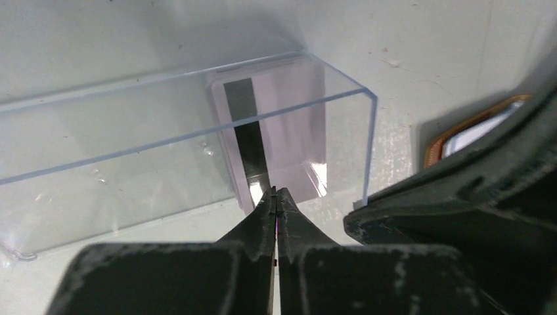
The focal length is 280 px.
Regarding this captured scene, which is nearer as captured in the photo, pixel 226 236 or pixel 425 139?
pixel 226 236

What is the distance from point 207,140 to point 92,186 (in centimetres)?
7.0

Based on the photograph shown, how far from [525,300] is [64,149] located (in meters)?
0.197

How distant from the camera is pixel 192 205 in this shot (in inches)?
7.34

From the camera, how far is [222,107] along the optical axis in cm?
14.3

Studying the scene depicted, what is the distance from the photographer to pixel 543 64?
205 mm

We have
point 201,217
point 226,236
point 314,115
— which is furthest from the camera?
point 201,217

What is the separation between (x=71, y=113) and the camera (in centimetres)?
13.4

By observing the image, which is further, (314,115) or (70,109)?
(314,115)

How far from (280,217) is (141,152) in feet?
0.321

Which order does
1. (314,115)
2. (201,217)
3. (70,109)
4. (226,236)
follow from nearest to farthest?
(226,236)
(70,109)
(314,115)
(201,217)

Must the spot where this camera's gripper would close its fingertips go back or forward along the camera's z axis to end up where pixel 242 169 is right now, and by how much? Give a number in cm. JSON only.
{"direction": "forward", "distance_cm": 2.3}

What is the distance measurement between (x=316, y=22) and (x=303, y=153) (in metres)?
0.079

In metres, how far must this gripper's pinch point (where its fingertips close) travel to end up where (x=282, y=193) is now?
0.012

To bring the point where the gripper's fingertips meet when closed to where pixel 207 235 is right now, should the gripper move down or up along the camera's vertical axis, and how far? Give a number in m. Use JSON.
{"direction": "down", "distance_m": 0.038}

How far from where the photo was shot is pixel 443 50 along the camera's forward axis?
0.174 meters

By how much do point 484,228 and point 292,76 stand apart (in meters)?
0.106

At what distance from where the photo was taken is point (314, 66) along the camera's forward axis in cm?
14.9

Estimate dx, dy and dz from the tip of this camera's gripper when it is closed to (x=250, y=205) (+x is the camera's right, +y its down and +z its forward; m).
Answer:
(-0.019, 0.013, 0.042)

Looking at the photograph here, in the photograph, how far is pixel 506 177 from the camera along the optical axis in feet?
0.210

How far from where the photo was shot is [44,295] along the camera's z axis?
195mm

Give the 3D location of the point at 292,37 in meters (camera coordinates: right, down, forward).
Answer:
(0.006, -0.062, 0.144)

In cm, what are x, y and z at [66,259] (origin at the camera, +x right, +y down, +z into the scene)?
(-14.0, 6.6, 18.2)

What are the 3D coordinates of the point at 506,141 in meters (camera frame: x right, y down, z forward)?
(0.061, -0.004, 0.075)

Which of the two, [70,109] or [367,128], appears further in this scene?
[367,128]

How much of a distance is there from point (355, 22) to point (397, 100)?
0.062 metres

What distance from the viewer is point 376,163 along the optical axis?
0.214m
